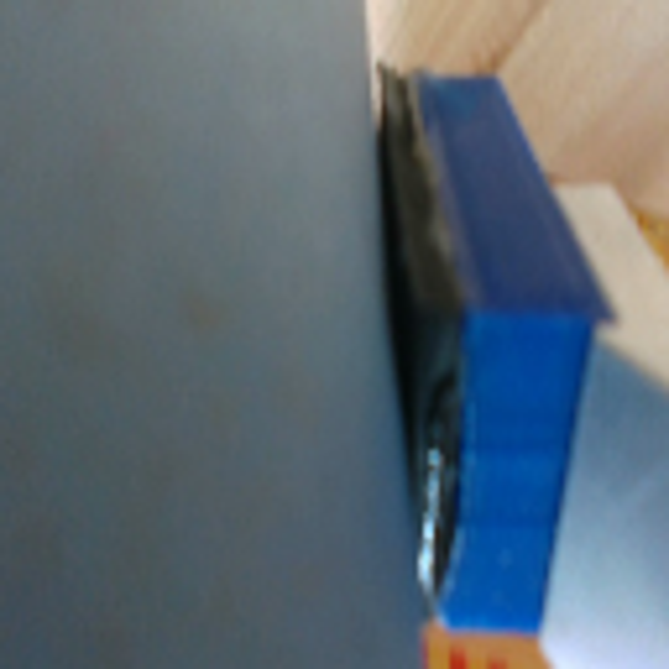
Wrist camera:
Query: Kindly provide the distance between pixel (567, 117) and pixel (587, 70). In centimetres, please.
Result: 1.4
Query: Kindly provide the distance between pixel (603, 122) and pixel (608, 91). In centimetres, please.
Result: 0.9
Query: Kindly provide the distance between pixel (535, 86) and pixel (561, 60). In centimetres, please.
Result: 1.0
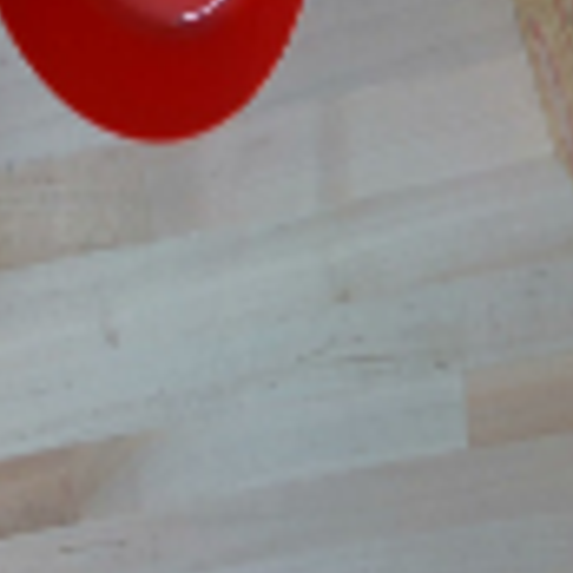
Query: Kindly provide the distance between pixel (246, 55) and pixel (233, 352). In centimetres, please.
Result: 10.6
Query: Kindly provide the distance between pixel (563, 543) and pixel (260, 517). In centimetres, please.
Result: 14.4
Query: Kindly provide the distance between pixel (451, 536) and pixel (326, 167). In centimetres, please.
Result: 15.1
